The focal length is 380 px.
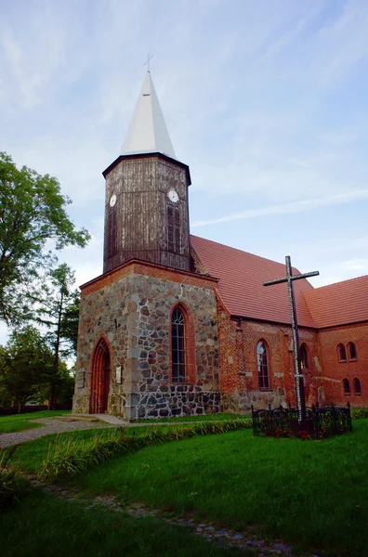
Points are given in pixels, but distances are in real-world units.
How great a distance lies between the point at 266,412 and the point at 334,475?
488cm

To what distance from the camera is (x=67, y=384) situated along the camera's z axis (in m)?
29.5

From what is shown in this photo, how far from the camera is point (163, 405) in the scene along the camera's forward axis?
599 inches

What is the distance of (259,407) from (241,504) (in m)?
13.7

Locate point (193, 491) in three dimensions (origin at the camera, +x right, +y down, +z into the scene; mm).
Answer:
(144, 3146, 5668)

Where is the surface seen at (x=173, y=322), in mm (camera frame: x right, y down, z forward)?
(-473, 1955, 17016)

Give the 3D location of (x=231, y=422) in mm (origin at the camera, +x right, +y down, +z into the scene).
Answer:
(1529, 4616, 12273)

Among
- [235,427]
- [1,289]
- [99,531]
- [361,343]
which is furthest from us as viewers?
[361,343]

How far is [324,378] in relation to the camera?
909 inches

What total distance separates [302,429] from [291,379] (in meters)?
10.5

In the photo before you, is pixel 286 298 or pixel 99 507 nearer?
pixel 99 507

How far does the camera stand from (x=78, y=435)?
1086 centimetres

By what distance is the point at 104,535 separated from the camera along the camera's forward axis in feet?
13.6

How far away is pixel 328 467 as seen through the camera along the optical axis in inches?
256

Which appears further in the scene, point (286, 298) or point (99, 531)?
point (286, 298)

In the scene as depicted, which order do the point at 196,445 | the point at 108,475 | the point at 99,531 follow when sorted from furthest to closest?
1. the point at 196,445
2. the point at 108,475
3. the point at 99,531

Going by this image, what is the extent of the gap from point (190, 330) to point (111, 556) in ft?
45.0

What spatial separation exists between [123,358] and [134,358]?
0.74 m

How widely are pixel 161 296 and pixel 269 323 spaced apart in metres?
6.87

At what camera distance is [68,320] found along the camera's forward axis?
100 feet

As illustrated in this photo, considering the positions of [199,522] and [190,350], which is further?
[190,350]

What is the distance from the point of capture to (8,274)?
49.2 ft

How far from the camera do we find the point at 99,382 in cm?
1725
